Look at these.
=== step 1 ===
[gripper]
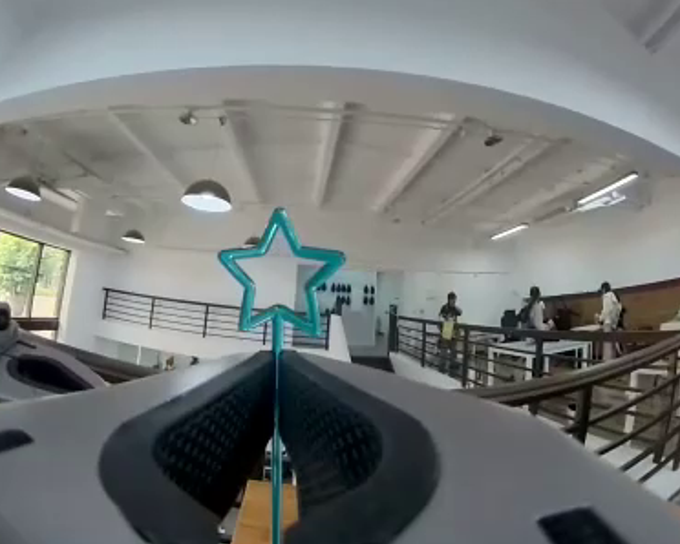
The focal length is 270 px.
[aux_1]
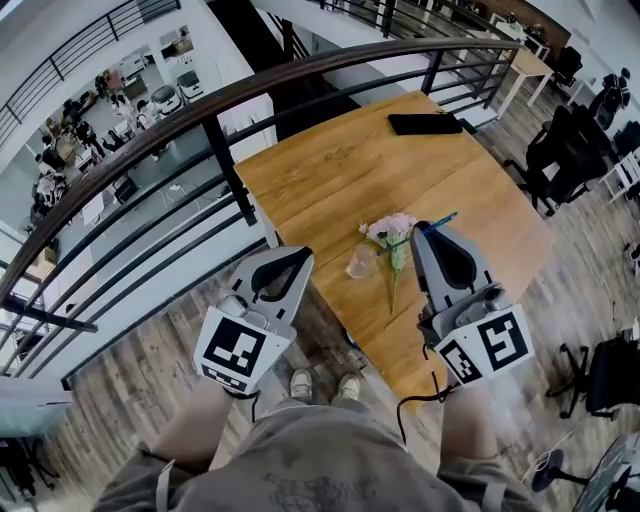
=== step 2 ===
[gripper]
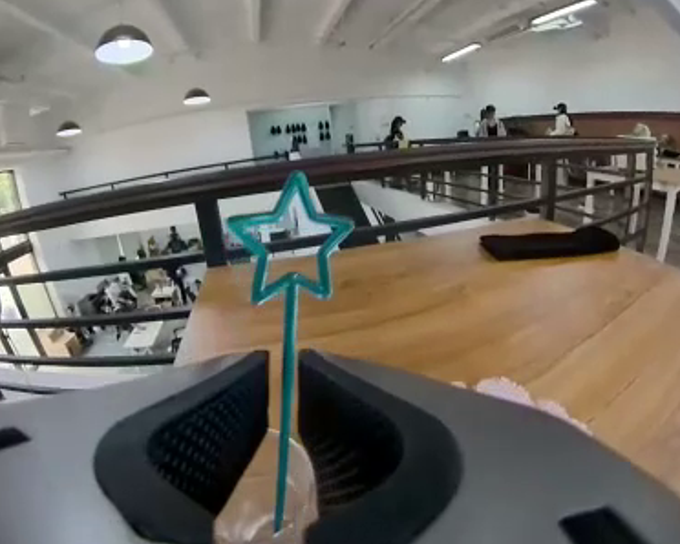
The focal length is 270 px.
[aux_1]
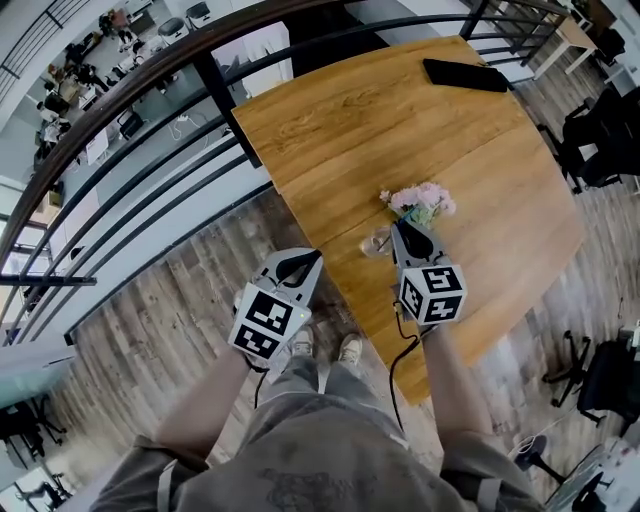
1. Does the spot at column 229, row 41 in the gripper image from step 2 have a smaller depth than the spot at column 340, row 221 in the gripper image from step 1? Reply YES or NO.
YES
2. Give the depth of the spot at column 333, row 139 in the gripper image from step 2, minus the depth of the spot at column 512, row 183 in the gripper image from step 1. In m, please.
1.2 meters
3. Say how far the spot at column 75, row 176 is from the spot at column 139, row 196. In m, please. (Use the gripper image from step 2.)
Approximately 6.0 meters
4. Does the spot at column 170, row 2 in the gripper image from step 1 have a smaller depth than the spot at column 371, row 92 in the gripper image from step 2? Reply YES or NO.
YES
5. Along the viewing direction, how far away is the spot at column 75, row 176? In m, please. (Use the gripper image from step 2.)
Approximately 3.8 meters
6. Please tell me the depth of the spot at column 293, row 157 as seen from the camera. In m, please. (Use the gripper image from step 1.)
Approximately 3.8 meters
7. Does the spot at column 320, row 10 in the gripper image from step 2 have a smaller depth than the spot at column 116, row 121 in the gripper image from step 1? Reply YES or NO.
NO
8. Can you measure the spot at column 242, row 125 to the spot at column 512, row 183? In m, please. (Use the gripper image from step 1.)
Approximately 4.2 meters
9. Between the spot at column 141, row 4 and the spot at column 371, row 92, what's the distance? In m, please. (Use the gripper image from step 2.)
Approximately 4.3 meters
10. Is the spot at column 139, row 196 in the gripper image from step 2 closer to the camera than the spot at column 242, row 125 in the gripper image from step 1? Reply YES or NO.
YES
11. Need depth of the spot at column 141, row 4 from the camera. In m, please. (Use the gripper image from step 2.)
Approximately 1.8 meters
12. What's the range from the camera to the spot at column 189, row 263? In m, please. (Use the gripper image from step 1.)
Approximately 5.2 meters
